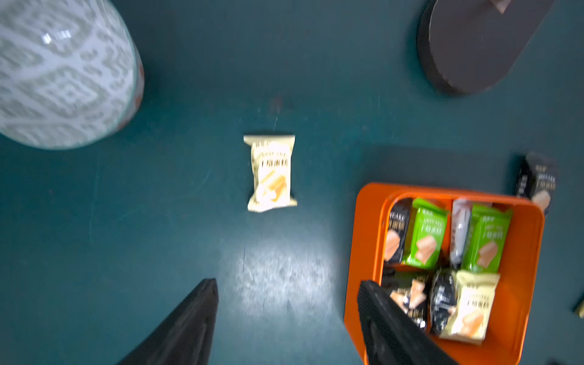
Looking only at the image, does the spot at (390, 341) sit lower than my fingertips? Yes.
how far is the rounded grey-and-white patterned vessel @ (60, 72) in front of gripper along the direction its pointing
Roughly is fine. Roughly 9 cm.
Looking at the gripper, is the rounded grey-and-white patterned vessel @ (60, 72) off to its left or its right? left
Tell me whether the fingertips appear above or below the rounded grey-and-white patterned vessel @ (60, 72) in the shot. Below.
